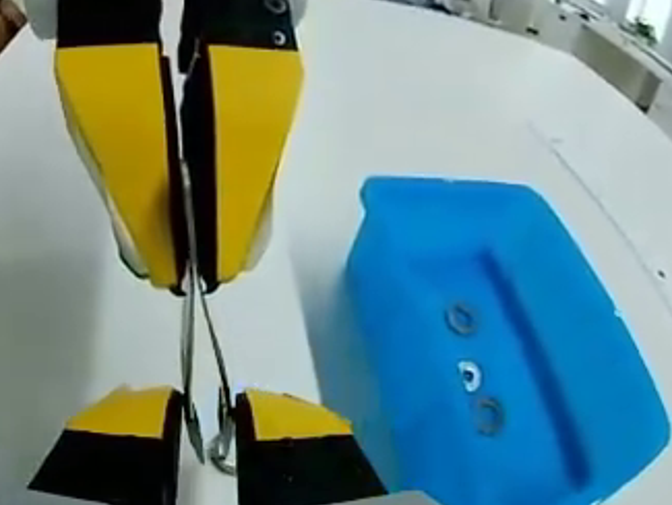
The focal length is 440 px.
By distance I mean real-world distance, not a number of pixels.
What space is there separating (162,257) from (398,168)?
26.4 centimetres

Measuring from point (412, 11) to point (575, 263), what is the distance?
2.264 ft

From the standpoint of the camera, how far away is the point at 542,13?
9.023 ft

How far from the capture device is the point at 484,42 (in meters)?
0.72

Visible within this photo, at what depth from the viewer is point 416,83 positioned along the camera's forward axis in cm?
45.5

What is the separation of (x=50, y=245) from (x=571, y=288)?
10.80 inches

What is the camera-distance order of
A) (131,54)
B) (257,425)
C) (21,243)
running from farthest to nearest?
(21,243) > (257,425) > (131,54)

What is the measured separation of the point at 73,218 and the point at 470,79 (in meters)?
0.49

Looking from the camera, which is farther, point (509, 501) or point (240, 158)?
point (509, 501)

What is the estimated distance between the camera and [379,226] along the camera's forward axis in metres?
0.19

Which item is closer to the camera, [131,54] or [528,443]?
[131,54]

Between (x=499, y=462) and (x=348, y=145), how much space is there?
23.8 cm

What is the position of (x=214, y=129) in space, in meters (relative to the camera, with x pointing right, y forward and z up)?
(-0.023, 0.078, 0.023)

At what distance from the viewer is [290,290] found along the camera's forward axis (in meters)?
0.21

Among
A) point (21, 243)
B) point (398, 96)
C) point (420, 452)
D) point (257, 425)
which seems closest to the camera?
point (257, 425)

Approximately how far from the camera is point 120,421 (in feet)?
0.27

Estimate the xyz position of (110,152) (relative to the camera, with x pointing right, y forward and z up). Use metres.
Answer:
(-0.039, 0.067, 0.017)

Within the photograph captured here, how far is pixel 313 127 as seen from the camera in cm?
32.9

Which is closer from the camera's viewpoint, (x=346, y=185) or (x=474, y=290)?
(x=474, y=290)

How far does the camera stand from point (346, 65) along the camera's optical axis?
1.449ft

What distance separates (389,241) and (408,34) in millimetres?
533

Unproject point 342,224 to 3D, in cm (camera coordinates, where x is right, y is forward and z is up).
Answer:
(0.4, 25.9, 1.6)

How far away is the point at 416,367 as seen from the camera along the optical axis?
0.16m
